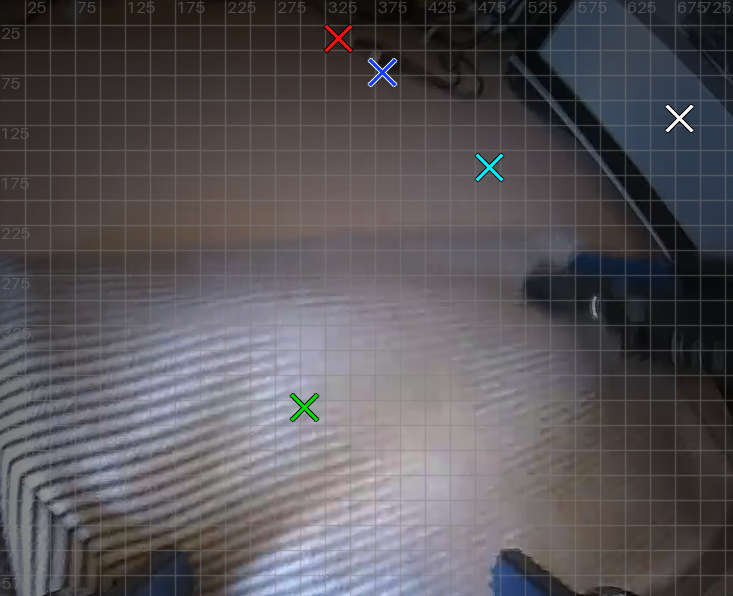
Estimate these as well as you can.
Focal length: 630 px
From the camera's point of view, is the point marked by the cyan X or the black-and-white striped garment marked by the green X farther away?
The point marked by the cyan X.

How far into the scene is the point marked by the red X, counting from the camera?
40.8 cm.

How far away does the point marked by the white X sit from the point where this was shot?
38.8 cm.

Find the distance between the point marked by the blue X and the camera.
40.4 cm.

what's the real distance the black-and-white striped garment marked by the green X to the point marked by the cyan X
26.3 cm.

